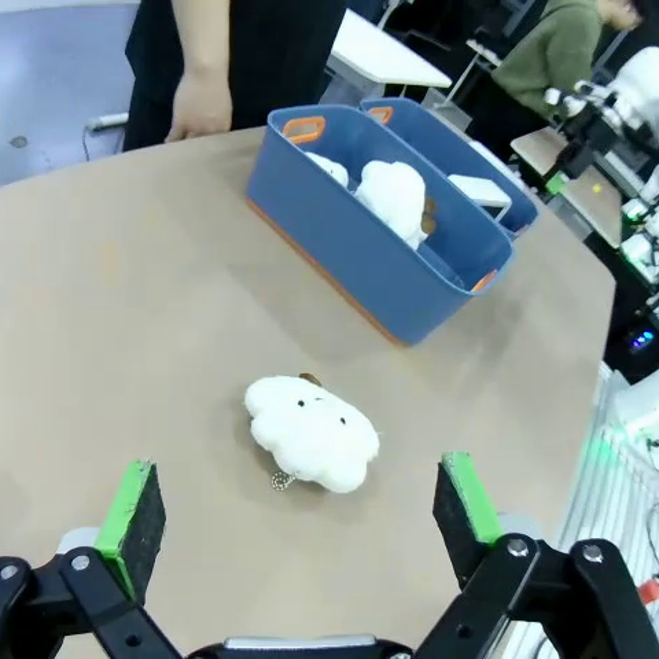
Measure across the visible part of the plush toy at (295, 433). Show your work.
Real size ≈ 9.2 cm
Edges: (251, 433), (378, 433)
Apparent size = 378 - 251 = 127 px
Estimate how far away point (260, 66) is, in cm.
68.8
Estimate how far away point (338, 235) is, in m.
0.470
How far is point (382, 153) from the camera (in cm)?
60.4
